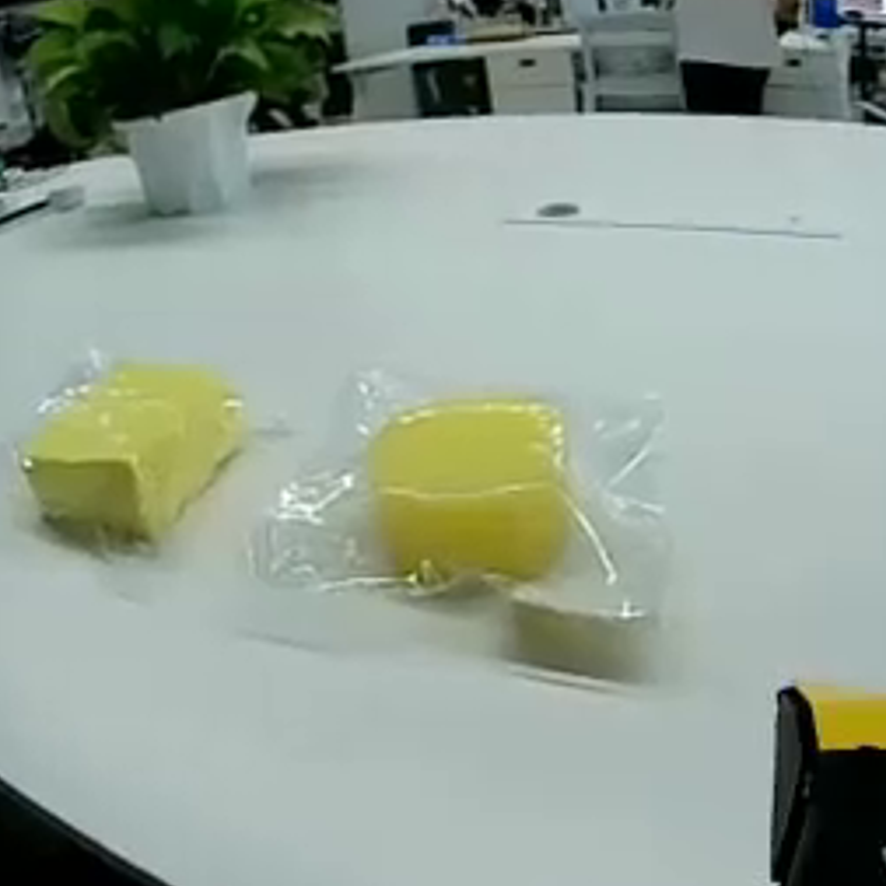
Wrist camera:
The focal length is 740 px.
Based on the image, is the squarish block at (134,446) less than 6.7in across? yep
Which direction, right or left, would a robot push the squarish block at (134,446) to get it to the rounder block at (471,488)? right
With fingers that open to 5in, is the rounder block at (471,488) too wide for the gripper to close around it? nope
